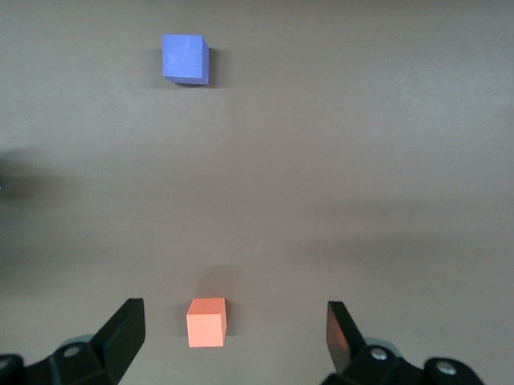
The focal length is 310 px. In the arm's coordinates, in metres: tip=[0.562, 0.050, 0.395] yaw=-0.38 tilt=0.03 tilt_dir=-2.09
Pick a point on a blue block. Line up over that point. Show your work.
Blue block: at (185, 51)
Going straight down, the gripper lands at: (251, 194)
Offset right in the image ≈ -0.093 m
Offset up in the image ≈ 0.225 m
Image right, in the arm's axes = (cos(yaw), sin(yaw)) = (cos(-0.38), sin(-0.38)) = (0.929, -0.371)
Image up, in the arm's axes = (-sin(yaw), cos(yaw)) = (0.371, 0.929)
Move = offset right · image right + offset up · image up = -0.093 · (0.929, -0.371) + 0.225 · (0.371, 0.929) = (-0.003, 0.244) m
New position = tip + move = (0.562, 0.050) + (-0.003, 0.244) = (0.559, 0.294) m
Length of the move = √((-0.003)² + 0.244²) = 0.244 m
Lined up to begin with (within 0.02 m)? 0.244 ≥ 0.02, so no
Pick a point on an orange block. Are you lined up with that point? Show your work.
Orange block: at (206, 316)
Going straight down, the gripper lands at: (251, 194)
Offset right in the image ≈ -0.083 m
Offset up in the image ≈ -0.205 m
Image right, in the arm's axes = (cos(yaw), sin(yaw)) = (cos(-0.38), sin(-0.38)) = (0.929, -0.371)
Image up, in the arm's axes = (-sin(yaw), cos(yaw)) = (0.371, 0.929)
Move = offset right · image right + offset up · image up = -0.083 · (0.929, -0.371) + (-0.205) · (0.371, 0.929) = (-0.153, -0.160) m
New position = tip + move = (0.562, 0.050) + (-0.153, -0.160) = (0.409, -0.110) m
Length of the move = √((-0.153)² + (-0.160)²) = 0.221 m
Lined up (within 0.02 m)? 0.221 ≥ 0.02, so no
